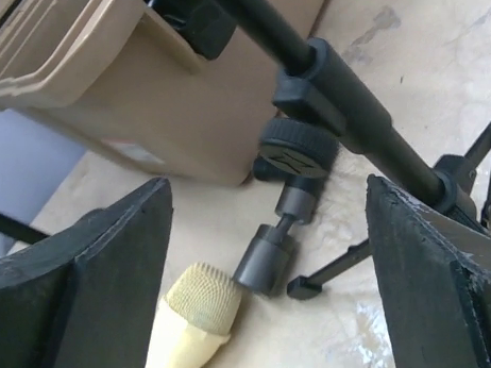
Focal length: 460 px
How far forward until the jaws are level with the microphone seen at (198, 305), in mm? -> Approx. 31 mm.
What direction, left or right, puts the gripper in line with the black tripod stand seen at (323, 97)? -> From what I can see, right.
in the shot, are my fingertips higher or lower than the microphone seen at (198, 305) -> The fingertips are higher in the shot.
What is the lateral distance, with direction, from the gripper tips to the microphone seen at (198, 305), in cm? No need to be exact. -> Looks like 4 cm left.
